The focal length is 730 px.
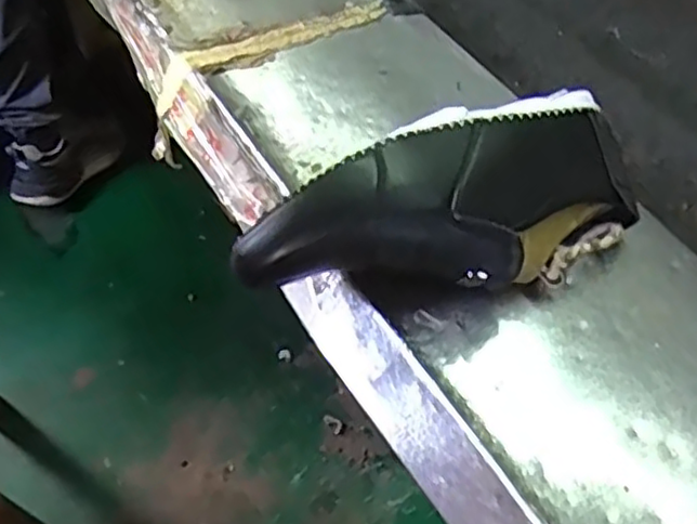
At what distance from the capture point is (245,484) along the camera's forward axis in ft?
3.566

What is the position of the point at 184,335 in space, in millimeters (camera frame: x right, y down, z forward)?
(-280, 125, 1247)

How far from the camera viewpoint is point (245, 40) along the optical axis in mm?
620

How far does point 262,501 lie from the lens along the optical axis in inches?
42.26

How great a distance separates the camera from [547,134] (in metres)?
0.455

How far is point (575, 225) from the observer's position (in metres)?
0.459

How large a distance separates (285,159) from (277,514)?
68.9 centimetres

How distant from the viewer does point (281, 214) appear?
0.386 m

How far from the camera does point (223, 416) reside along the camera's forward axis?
3.794ft

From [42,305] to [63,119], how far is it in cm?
34.3

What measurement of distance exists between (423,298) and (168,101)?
0.291 m

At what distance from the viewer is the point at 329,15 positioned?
0.657 m

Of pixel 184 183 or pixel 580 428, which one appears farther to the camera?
pixel 184 183

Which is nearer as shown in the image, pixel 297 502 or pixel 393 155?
pixel 393 155

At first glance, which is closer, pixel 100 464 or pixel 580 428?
pixel 580 428

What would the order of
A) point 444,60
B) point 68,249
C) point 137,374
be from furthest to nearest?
point 68,249 → point 137,374 → point 444,60

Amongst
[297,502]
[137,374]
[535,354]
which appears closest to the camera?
[535,354]

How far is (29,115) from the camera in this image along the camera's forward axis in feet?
4.209

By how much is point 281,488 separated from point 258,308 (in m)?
0.309

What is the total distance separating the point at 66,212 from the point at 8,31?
13.62 inches

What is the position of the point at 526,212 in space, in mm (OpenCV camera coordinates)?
(106, -29, 435)

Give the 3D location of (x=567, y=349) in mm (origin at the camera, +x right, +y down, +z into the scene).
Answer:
(132, 52, 440)

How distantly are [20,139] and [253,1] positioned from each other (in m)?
0.816
